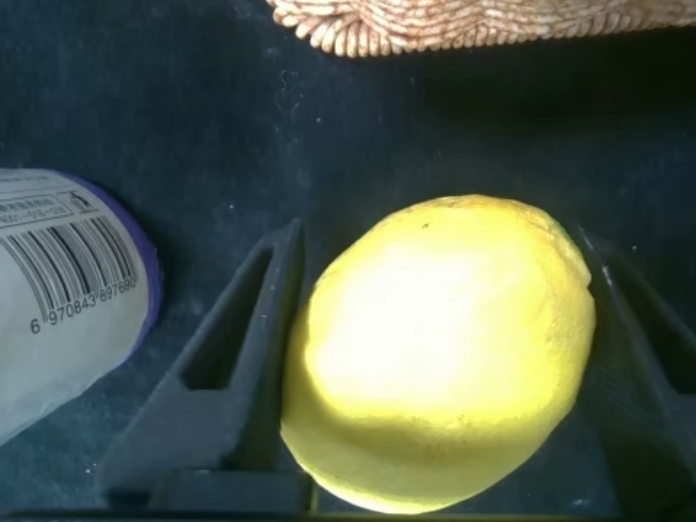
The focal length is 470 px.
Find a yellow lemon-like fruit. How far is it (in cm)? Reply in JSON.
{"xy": [442, 339], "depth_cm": 8.3}
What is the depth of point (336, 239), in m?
0.14
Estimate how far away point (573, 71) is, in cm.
11.9
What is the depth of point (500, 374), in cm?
8.3
